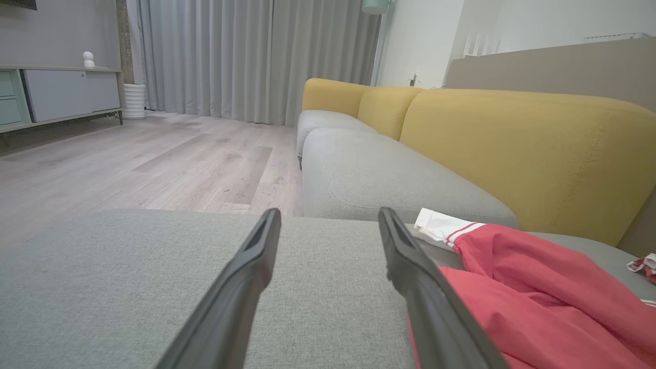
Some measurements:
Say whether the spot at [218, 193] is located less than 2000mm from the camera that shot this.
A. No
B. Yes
B
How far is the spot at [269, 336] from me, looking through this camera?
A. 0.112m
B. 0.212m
B
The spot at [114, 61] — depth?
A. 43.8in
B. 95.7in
B
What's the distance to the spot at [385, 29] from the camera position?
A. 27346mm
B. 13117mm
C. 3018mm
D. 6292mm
C
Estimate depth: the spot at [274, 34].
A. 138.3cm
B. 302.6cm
B
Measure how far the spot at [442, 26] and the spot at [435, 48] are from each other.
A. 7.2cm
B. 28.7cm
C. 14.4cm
C
